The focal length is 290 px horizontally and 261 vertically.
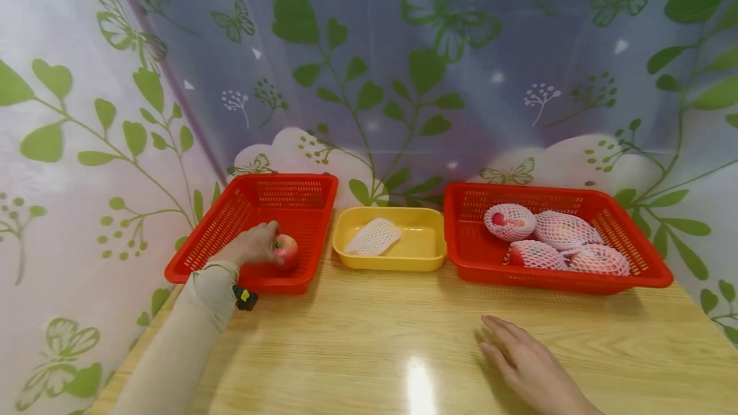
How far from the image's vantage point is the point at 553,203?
660 millimetres

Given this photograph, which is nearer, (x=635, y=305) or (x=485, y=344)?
(x=485, y=344)

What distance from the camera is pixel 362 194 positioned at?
0.755m

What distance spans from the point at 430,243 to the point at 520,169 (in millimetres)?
260

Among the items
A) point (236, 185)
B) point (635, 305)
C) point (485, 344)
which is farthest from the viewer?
point (236, 185)

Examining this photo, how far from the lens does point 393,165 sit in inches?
26.13

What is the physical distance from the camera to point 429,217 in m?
0.690

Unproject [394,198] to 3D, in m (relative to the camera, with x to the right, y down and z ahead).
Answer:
(0.066, -0.026, 0.743)

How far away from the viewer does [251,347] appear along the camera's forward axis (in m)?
0.501

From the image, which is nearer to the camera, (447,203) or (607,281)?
(607,281)

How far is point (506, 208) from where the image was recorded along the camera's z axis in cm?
61.4

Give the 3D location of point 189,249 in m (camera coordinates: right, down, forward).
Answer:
(-0.338, 0.087, 0.545)

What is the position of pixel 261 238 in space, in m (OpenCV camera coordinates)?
(-0.187, 0.060, 0.503)

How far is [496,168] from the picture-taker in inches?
25.37

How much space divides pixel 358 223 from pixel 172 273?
37.3cm

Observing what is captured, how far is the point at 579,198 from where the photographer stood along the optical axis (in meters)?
0.633

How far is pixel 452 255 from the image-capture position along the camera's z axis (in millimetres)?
519

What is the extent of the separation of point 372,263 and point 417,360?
212mm

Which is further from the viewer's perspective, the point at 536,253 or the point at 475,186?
the point at 475,186

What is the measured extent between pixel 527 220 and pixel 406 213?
0.255m

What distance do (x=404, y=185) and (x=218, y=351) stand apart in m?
0.526

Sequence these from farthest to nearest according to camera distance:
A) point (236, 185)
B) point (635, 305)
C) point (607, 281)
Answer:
point (236, 185) → point (635, 305) → point (607, 281)

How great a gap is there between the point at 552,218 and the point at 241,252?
23.88 inches
